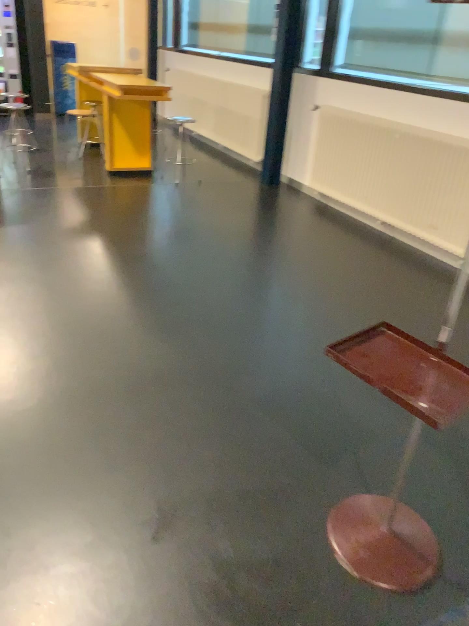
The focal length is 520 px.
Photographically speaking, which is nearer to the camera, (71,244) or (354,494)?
(354,494)

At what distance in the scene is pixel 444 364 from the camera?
126 cm

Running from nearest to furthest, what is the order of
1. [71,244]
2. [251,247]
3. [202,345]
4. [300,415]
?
[300,415], [202,345], [71,244], [251,247]

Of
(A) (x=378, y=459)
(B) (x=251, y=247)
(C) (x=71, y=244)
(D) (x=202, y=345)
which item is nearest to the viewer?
(A) (x=378, y=459)

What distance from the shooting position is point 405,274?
11.7 ft

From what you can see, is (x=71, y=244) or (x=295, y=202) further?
(x=295, y=202)

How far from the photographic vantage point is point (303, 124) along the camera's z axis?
4.99 metres

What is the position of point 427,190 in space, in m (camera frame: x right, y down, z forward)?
(1.41, -0.84, 3.77)

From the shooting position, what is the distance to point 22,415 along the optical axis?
6.52 feet

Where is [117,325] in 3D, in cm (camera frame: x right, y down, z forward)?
(-59, 10, 265)

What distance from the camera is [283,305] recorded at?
117 inches

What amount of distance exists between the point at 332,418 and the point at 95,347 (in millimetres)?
1139

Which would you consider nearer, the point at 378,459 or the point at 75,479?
the point at 75,479

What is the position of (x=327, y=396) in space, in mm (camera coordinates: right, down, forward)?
(408, 391, 2256)

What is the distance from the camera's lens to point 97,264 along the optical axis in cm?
331

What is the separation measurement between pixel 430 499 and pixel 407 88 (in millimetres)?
3270

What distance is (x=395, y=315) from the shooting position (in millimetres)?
2973

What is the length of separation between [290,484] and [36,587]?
83 centimetres

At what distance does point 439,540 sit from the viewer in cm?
163

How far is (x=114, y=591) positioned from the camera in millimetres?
1394

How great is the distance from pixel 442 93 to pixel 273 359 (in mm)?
2520

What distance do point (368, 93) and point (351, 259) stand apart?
1537 millimetres

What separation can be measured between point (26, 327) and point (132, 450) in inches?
40.7
